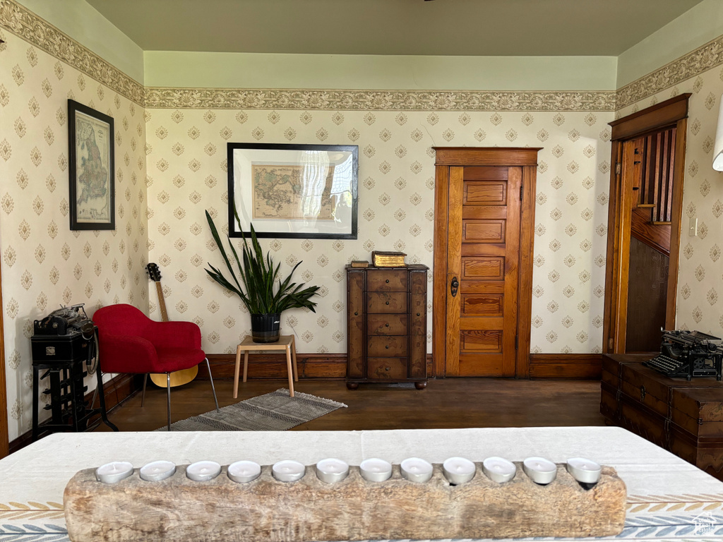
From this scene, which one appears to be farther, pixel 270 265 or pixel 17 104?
pixel 270 265

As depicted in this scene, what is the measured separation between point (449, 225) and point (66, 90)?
3.38 m

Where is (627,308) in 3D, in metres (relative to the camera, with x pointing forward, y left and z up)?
(5.11, -2.77, -0.39)

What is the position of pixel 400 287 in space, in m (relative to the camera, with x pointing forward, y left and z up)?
(4.50, -0.36, -0.15)

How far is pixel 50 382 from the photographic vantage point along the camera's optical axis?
10.1 feet

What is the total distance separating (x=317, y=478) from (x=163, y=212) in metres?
4.43

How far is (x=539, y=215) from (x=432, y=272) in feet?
3.95

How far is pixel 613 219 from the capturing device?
4820 mm

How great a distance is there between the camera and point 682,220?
3.77 meters

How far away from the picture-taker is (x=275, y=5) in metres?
3.70

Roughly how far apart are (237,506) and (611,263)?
4.84 meters

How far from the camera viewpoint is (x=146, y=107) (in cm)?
475

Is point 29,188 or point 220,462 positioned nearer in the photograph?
point 220,462

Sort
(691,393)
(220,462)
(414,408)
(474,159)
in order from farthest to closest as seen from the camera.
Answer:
(474,159), (414,408), (691,393), (220,462)

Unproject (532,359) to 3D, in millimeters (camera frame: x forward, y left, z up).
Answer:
(4992, -1741, -901)

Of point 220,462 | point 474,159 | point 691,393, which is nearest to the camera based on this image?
point 220,462

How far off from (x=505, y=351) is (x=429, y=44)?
10.0ft

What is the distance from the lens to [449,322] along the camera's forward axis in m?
4.96

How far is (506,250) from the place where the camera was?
4930 mm

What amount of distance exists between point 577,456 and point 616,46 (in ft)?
14.8

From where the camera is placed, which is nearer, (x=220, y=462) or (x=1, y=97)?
(x=220, y=462)

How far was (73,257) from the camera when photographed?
3.53 m

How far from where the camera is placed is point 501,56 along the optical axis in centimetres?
477
